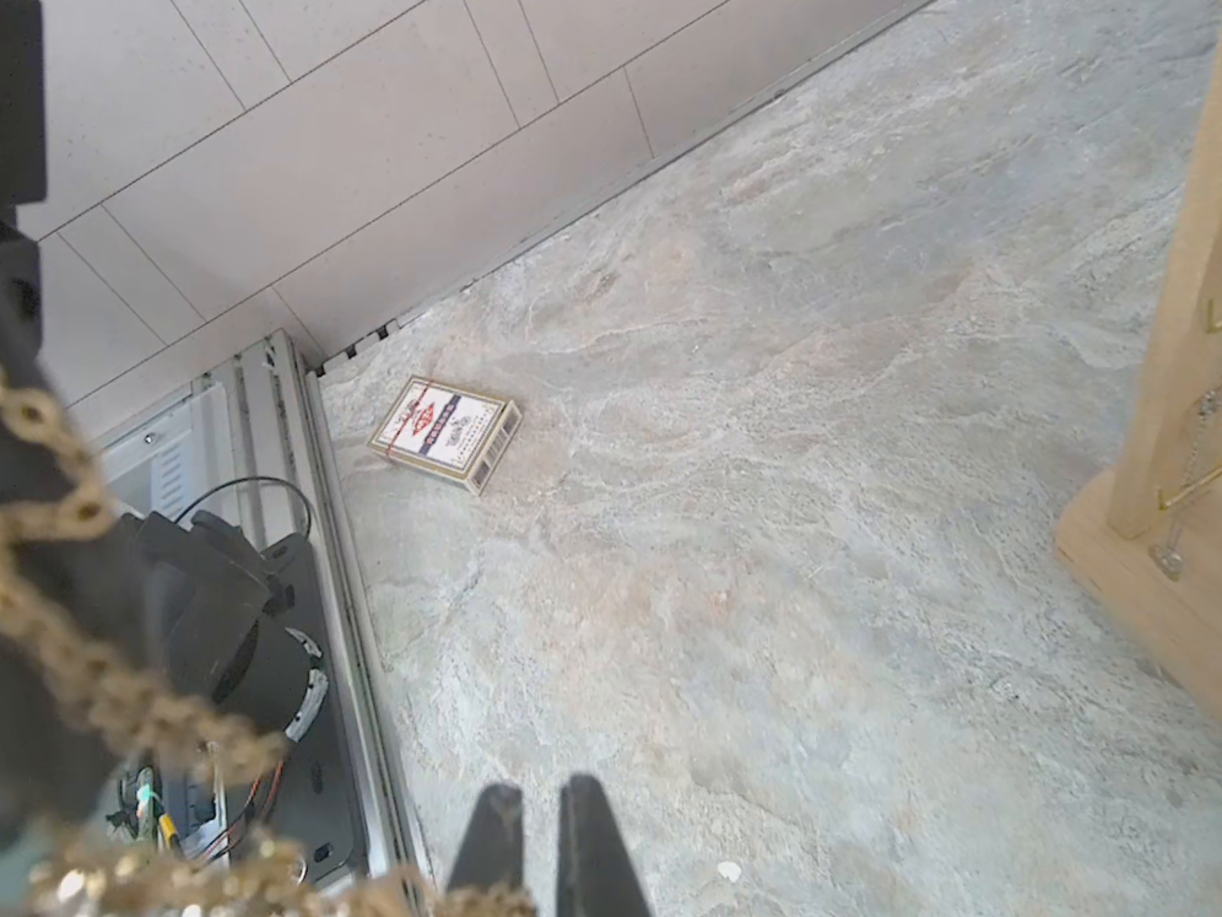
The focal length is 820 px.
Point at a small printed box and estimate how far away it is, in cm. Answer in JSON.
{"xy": [444, 430], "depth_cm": 54.9}
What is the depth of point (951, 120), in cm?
56.6
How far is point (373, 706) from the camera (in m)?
0.474
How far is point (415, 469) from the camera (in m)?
0.562
